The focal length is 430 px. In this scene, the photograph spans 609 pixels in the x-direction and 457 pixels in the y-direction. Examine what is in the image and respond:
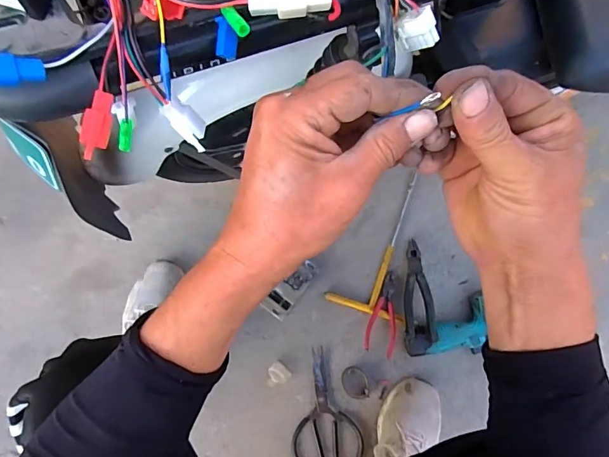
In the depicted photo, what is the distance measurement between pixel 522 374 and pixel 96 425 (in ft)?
0.834

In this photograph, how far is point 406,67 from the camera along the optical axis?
0.526 m

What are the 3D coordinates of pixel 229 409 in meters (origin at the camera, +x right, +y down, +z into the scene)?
(-0.137, 0.329, 0.770)

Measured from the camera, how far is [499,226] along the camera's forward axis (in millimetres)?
240

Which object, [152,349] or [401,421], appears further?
[401,421]

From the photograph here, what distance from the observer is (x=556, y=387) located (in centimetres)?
25.2

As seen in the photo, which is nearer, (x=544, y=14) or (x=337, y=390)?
(x=544, y=14)

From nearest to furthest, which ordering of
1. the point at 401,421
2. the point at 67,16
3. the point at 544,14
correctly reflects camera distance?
the point at 67,16, the point at 544,14, the point at 401,421

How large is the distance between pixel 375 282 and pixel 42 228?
64.2 centimetres

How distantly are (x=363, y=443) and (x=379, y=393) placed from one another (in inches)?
3.59

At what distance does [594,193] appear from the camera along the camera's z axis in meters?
0.810

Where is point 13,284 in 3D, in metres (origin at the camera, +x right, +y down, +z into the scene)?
(-0.548, 0.106, 0.788)

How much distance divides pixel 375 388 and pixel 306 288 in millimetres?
216

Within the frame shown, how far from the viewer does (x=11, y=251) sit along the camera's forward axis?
0.801 metres

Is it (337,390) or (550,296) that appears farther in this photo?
(337,390)

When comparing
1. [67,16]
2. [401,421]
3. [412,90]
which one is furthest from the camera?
[401,421]

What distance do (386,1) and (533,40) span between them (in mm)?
309

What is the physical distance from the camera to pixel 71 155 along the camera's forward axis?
0.498 meters

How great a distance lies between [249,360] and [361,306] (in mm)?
231

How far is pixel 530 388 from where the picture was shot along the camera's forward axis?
264 millimetres

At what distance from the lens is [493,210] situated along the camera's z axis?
239mm

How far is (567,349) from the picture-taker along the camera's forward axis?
0.256 meters

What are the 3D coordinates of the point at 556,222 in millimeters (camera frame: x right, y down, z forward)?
(135, -3, 232)
